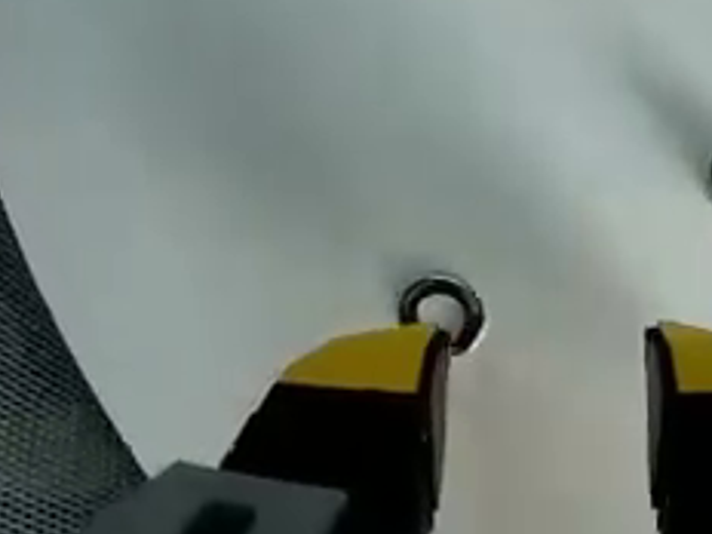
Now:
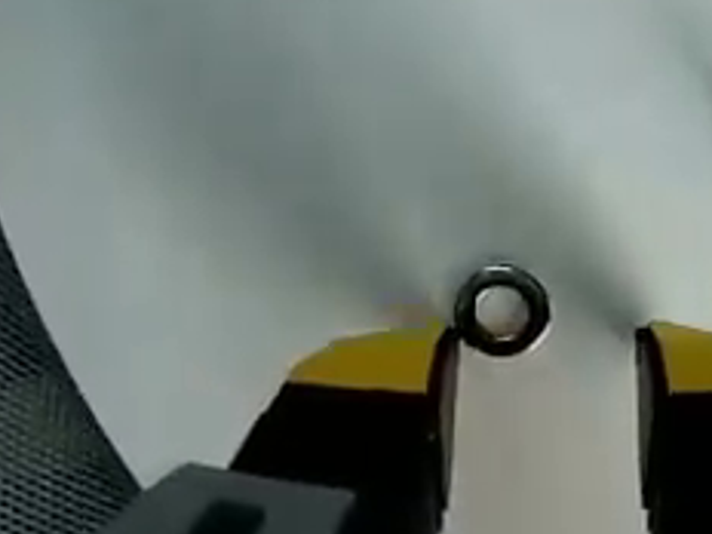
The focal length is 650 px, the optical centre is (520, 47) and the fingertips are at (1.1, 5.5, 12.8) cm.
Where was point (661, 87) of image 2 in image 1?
[597, 101]
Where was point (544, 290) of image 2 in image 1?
[477, 296]
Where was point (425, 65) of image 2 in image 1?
[384, 92]
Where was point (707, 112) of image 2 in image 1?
[642, 122]
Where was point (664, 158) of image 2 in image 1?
[601, 167]
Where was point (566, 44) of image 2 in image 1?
[508, 67]
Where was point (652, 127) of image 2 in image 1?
[588, 139]
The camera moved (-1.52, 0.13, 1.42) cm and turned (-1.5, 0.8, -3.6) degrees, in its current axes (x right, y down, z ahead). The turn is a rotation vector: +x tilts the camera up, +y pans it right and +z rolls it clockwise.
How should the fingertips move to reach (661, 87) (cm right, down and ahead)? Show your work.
Match in image 1: (597, 101)
Lens distortion: small
With the camera's turn undone = (597, 101) rotated by (1.5, -0.8, 3.6) degrees = (585, 88)
Parallax in x = 585 − 661 = -76 px
Pixels from centre = 585 − 520 = 65 px
Depth = (focal length × move right − pixels from centre × move ahead) / parallax = (650 × (-1.52) − 65 × 1.42) / (-76) = (-988 − 92.3) / (-76) = -1080.3 / (-76) = 14.2 cm
Right of the camera = (x − centre x) × depth / focal length = (661 − 520) × 14.2 / 650 = 3.1 cm
Down from the camera = (y − centre y) × depth / focal length = (87 − 47) × 14.2 / 650 = 0.9 cm
Offset = (right, down, depth) − fingertips = (3.1, 0.9, 14.2) − (1.1, 5.5, 12.8) = (2.0, -4.6, 1.4) cm
Between the fingers? no
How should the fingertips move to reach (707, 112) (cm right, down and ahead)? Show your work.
Match in image 1: (642, 122)
Lens distortion: small
With the camera's turn undone = (642, 122) rotated by (1.5, -0.8, 3.6) degrees = (628, 112)
Parallax in x = 628 − 707 = -79 px
Pixels from centre = 628 − 520 = 108 px
Depth = (focal length × move right − pixels from centre × move ahead) / parallax = (650 × (-1.52) − 108 × 1.42) / (-79) = (-988 − 153.36) / (-79) = -1141.36 / (-79) = 14.4 cm
Right of the camera ≈ 4.3 cm
Down from the camera ≈ 1.5 cm
Offset = (right, down, depth) − fingertips = (4.3, 1.5, 14.4) − (1.1, 5.5, 12.8) = (3.2, -4.0, 1.6) cm
Between the fingers? no
